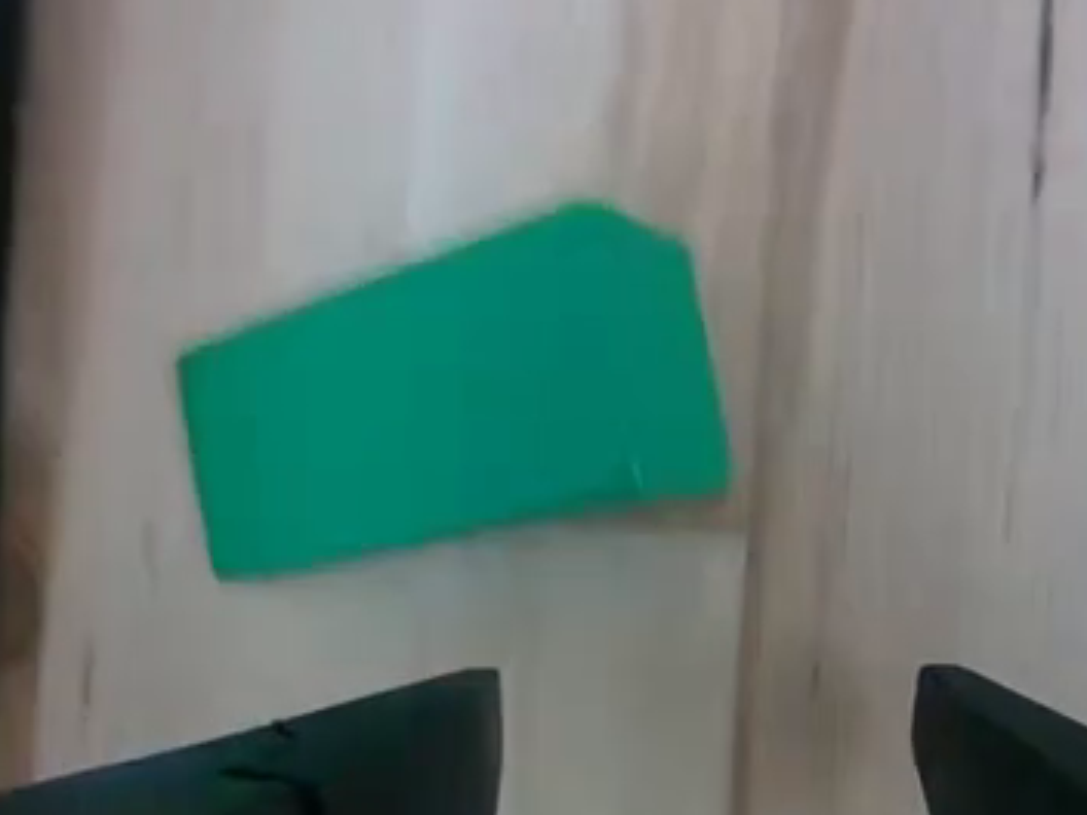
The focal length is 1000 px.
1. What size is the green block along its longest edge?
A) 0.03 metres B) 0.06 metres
B) 0.06 metres
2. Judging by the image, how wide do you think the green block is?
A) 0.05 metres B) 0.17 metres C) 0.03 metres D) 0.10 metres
C) 0.03 metres
